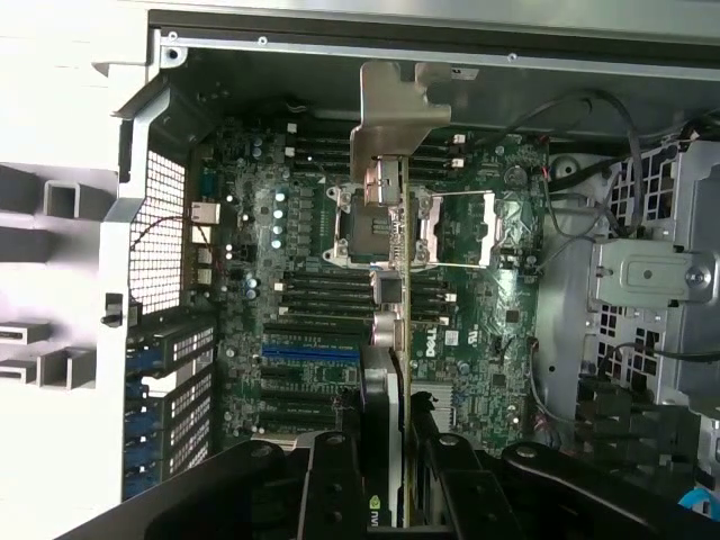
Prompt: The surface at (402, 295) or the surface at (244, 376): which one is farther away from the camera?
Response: Looking at the surface at (402, 295) and the surface at (244, 376), the one further back is the surface at (244, 376).

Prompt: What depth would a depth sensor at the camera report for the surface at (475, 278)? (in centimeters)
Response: The depth of the surface at (475, 278) is 39.8 centimetres.

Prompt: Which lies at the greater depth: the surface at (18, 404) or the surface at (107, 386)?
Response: Seen from the camera, of the surface at (18, 404) and the surface at (107, 386) the further one is the surface at (18, 404).

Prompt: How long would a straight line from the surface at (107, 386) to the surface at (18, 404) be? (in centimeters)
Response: Between the surface at (107, 386) and the surface at (18, 404), the distance is 25.8 centimetres.

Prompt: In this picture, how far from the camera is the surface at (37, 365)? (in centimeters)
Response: In this image, the depth of the surface at (37, 365) is roughly 37.8 centimetres.

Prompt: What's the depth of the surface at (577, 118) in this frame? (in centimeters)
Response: From the lens, the surface at (577, 118) is about 33.8 centimetres away.

